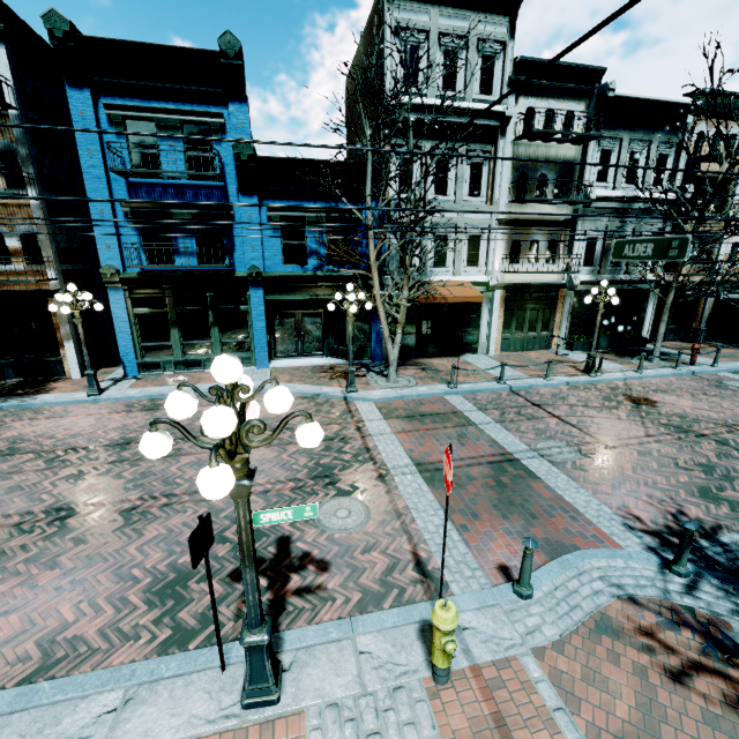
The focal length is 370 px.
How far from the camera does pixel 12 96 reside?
38.7 feet

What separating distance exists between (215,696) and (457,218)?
54.8 feet

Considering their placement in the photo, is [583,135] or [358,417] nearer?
[358,417]

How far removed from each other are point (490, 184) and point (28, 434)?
1874 cm

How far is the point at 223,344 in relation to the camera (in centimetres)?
1541

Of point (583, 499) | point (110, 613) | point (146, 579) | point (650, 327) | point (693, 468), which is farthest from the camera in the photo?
point (650, 327)

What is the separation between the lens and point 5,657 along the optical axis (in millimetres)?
4434

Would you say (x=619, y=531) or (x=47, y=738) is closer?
(x=47, y=738)

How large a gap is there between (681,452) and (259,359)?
14.2 meters

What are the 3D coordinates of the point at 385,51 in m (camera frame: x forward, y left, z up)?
(13.75, -0.58, 11.84)

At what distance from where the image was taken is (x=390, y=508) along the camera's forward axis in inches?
279

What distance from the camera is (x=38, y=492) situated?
7578 millimetres

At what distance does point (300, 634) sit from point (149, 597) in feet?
7.75

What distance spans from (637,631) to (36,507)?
10154 millimetres

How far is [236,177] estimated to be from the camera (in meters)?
13.6

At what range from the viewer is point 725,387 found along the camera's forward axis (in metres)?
13.9

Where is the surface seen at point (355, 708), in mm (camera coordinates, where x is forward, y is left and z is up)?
(3811, 149, -3495)

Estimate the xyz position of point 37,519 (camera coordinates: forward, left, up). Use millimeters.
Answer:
(6797, 6107, -2751)

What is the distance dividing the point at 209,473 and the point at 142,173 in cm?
1501

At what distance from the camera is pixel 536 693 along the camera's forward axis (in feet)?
13.0

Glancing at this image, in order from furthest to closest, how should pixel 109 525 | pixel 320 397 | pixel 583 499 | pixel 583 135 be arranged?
pixel 583 135
pixel 320 397
pixel 583 499
pixel 109 525

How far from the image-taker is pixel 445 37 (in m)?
14.1

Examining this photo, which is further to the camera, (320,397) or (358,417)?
(320,397)
